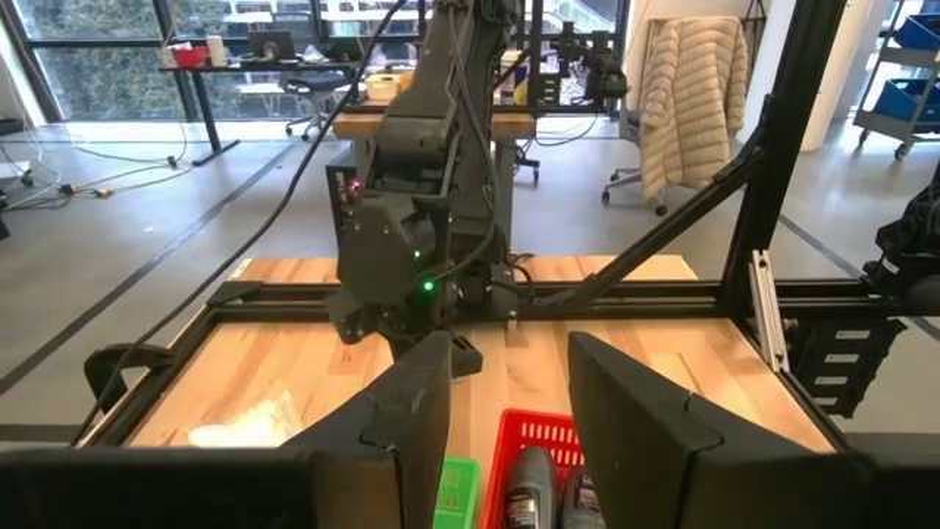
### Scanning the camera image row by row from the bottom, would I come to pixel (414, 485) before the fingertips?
Yes.

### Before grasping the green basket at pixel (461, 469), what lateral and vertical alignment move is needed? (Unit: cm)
Correction is 2.0 cm left and 23.7 cm down.

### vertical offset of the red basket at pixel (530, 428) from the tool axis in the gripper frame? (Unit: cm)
Around 23.7 cm down, I think.

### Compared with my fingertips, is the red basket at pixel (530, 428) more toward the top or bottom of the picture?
The red basket at pixel (530, 428) is closer to the bottom edge than the fingertips.

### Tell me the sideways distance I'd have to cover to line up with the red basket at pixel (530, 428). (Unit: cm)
For the red basket at pixel (530, 428): 4.3 cm right.

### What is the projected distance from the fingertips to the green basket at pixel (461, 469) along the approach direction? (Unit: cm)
Roughly 21.9 cm ahead of the tips.

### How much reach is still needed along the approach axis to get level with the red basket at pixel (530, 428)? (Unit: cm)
Roughly 27.2 cm ahead of the tips.

